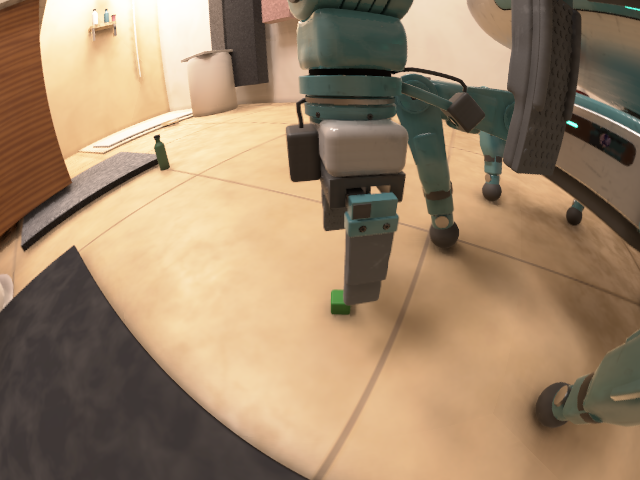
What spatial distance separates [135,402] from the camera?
158 mm

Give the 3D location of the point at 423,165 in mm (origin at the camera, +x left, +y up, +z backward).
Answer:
(-126, 91, -286)

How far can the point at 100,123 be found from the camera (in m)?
1.81

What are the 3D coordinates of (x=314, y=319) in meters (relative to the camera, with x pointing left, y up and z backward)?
(0.006, -0.088, -0.275)

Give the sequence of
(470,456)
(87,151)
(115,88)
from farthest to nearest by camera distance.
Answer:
(115,88) → (87,151) → (470,456)

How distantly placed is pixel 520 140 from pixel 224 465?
257 mm

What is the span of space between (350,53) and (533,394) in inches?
13.41

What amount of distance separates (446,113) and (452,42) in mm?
1489

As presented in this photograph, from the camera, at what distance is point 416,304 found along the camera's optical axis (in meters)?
0.28

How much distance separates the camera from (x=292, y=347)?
24.7 cm

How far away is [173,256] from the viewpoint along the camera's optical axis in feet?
1.20

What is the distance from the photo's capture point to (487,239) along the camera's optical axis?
1.236 ft

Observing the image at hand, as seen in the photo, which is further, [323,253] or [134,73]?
[134,73]

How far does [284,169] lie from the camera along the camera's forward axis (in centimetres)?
62.6

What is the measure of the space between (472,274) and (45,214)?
1164mm

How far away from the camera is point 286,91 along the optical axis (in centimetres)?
174.7

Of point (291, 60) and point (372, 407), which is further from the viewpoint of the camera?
point (291, 60)

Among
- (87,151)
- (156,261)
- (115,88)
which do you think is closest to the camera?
(156,261)

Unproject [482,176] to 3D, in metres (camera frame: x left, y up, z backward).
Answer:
(-0.450, 0.176, -0.596)

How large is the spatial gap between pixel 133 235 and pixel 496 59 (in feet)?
5.79

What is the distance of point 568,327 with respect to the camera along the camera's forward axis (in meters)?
0.22

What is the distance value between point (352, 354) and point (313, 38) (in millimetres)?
264

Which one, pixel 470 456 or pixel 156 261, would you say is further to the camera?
pixel 156 261
